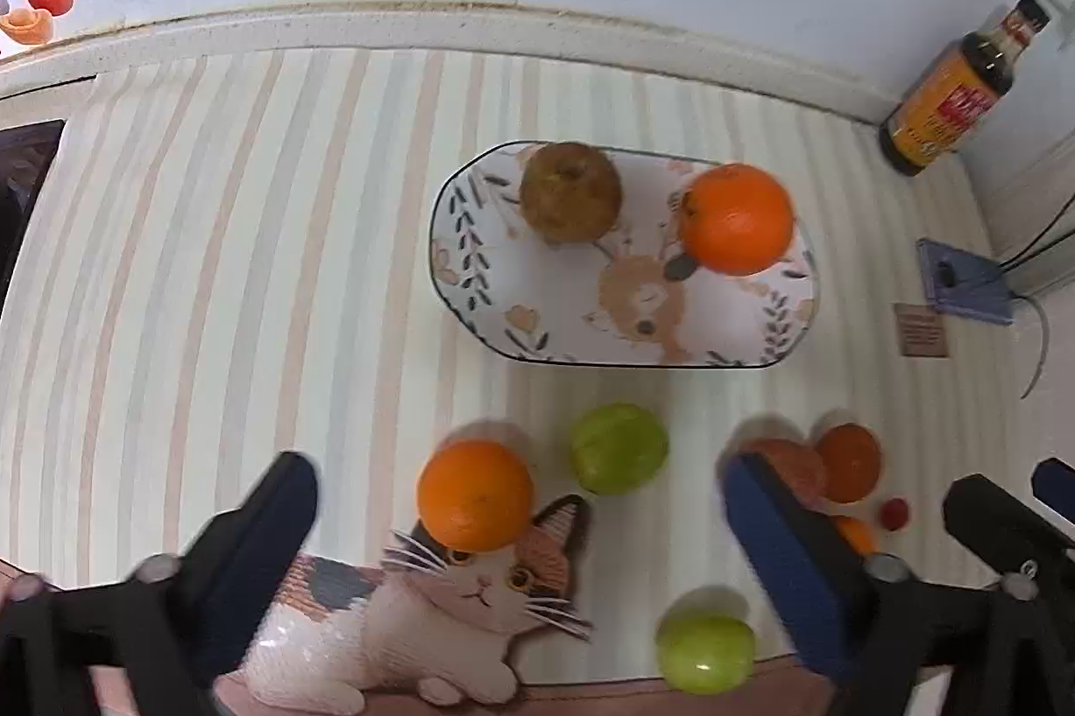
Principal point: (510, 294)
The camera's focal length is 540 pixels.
<question>Roughly where is the brown pear relative to the camera, in millimeters? Use x right, y down, z forward for the axes and give x, y, z.</question>
<answer>(30, -65, 312)</answer>
<question>xyz of the dark sauce bottle relative to the camera, in millimeters, axes x right, y down, z forward.</question>
<answer>(391, -180, 341)</answer>
